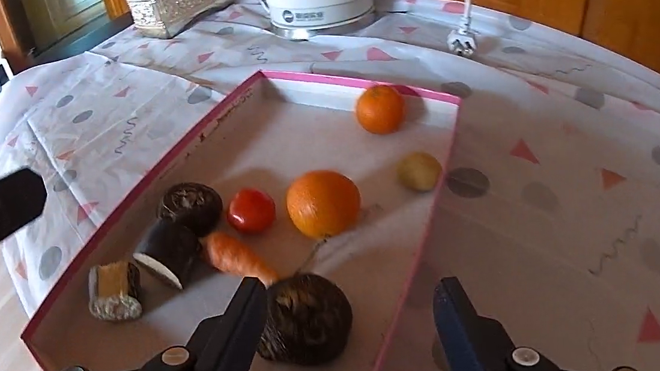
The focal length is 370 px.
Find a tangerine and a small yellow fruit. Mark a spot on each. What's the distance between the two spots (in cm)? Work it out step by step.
Tangerine: pixel (322, 198), depth ~ 19.7 cm
Small yellow fruit: pixel (418, 171), depth ~ 23.1 cm
Gap across the image ~ 6.0 cm
Depth gap = 23.1 - 19.7 = 3.4 cm
Straight-line distance = sqrt(gap across the image**2 + depth gap**2) = sqrt(6.0**2 + 3.4**2) = 6.9 cm
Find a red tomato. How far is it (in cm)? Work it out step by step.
Position in the image: (252, 212)
Edges: (230, 201), (272, 222)
Apparent size = sqrt((272 - 230)**2 + (222 - 201)**2) = 47 px
True size ~ 2.9 cm
Distance = focal length * true size / apparent size = 370 * 2.9 / 47 = 22.8 cm
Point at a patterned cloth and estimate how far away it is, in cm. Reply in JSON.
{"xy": [622, 223], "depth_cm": 21.9}
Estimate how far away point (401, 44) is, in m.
0.36
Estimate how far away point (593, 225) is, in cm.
21.8
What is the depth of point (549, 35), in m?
0.39
